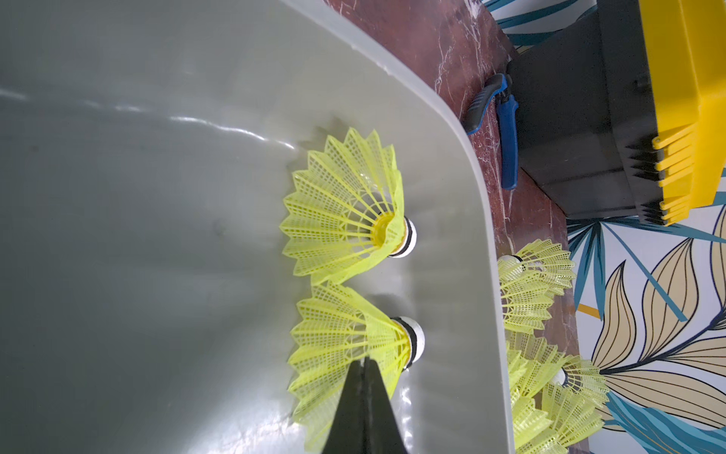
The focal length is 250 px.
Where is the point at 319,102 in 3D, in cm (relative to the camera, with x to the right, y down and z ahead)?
(-1.8, -4.9, 10.7)

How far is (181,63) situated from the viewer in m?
0.082

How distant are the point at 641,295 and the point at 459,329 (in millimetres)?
580

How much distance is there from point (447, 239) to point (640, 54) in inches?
11.00

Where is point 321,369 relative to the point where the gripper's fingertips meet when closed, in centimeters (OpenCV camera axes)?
(-2.0, 1.5, 2.8)

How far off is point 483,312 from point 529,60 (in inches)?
13.89

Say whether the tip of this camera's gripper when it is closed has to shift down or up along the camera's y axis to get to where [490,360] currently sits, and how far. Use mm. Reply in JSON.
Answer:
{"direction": "down", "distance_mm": 19}

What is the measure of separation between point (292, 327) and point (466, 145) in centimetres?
12.4

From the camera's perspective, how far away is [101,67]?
0.077 metres

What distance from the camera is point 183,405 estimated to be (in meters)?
0.095

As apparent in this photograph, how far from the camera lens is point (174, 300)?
96mm

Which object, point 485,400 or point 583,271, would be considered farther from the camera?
point 583,271

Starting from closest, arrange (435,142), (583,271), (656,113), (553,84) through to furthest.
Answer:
(435,142) < (656,113) < (553,84) < (583,271)

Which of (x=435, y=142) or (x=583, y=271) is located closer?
(x=435, y=142)

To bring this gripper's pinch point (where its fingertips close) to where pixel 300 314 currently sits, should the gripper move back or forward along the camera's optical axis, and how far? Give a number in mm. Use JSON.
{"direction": "forward", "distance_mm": 32}

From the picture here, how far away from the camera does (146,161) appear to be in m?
0.094

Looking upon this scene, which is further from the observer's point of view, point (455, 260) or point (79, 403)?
point (455, 260)

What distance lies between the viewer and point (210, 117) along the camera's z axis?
0.104 metres

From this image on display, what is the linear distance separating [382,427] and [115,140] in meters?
0.121

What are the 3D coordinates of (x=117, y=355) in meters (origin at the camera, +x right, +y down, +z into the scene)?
(-0.082, 0.040, 0.085)

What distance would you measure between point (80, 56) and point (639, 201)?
582mm

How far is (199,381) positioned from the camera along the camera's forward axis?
99mm

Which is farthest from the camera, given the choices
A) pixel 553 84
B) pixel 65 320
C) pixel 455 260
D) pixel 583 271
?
pixel 583 271

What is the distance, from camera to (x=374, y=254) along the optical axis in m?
0.123

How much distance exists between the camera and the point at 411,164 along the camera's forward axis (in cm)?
14.4

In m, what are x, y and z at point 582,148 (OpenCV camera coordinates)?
(0.254, -0.084, 0.293)

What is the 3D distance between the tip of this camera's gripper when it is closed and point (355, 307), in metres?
0.032
